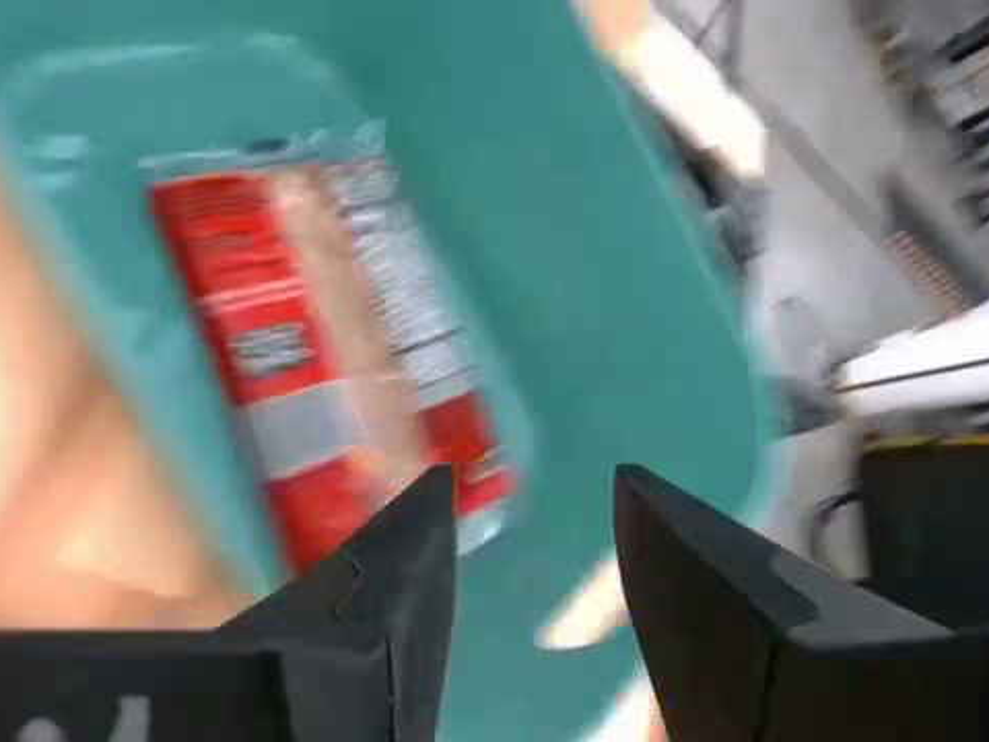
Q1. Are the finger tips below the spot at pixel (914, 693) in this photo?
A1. no

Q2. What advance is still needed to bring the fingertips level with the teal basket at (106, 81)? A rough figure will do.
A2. 17cm

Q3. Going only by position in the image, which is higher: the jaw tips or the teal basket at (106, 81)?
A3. the teal basket at (106, 81)

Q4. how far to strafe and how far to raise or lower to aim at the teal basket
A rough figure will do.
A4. left by 15cm, up by 7cm

